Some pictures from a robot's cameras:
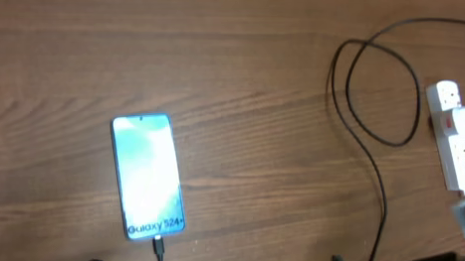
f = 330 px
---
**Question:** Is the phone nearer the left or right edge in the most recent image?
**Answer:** left

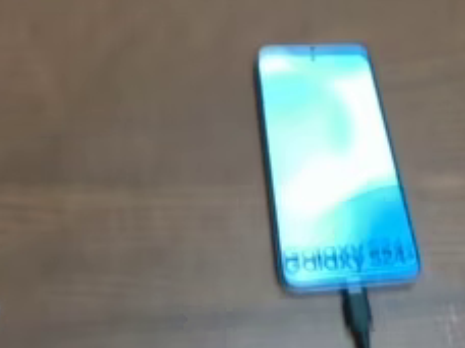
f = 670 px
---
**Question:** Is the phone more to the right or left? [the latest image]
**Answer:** right

